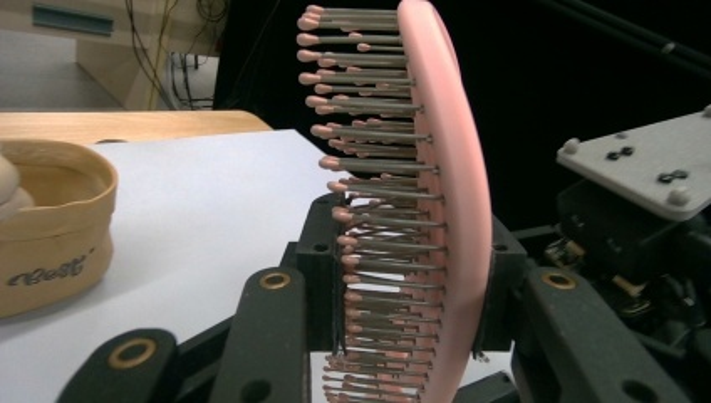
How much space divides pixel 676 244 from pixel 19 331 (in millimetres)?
315

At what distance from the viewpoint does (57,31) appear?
44.89 inches

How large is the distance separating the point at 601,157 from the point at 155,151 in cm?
39.5

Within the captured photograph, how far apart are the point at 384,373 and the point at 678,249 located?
119mm

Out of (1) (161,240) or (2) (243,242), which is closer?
(1) (161,240)

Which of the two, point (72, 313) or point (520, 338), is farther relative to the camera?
point (72, 313)

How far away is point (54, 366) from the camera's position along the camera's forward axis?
0.635ft

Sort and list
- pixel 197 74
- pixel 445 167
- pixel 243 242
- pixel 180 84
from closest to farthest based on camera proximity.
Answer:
1. pixel 445 167
2. pixel 243 242
3. pixel 180 84
4. pixel 197 74

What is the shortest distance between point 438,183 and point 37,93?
185.4cm

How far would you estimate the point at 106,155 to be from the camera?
0.35 meters

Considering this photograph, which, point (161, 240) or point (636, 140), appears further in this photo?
point (161, 240)

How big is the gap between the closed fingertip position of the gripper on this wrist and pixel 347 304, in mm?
32

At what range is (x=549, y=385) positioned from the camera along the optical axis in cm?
6.8

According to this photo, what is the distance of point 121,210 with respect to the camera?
0.30m

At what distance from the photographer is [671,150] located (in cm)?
14.2

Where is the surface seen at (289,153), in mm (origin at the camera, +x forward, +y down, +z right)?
(509, -67, -93)

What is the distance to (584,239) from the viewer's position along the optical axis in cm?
15.6

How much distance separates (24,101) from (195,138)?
4.519 feet

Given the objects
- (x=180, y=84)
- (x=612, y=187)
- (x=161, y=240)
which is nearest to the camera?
(x=612, y=187)

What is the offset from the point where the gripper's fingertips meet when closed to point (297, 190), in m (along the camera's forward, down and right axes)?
(0.327, -0.021, -0.080)

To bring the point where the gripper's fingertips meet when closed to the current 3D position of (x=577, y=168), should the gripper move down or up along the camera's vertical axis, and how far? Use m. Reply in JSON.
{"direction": "up", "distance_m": 0.021}

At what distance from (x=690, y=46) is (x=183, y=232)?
1088 mm

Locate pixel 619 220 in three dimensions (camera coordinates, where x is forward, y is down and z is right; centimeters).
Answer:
(13.6, 0.7, 10.0)

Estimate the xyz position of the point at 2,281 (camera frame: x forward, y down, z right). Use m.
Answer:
(0.185, 0.041, -0.180)

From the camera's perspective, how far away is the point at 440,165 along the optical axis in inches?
2.91

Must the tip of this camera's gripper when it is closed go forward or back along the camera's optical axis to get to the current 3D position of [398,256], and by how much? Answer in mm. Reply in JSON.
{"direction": "back", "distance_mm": 28}

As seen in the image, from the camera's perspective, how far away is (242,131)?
1.777 ft
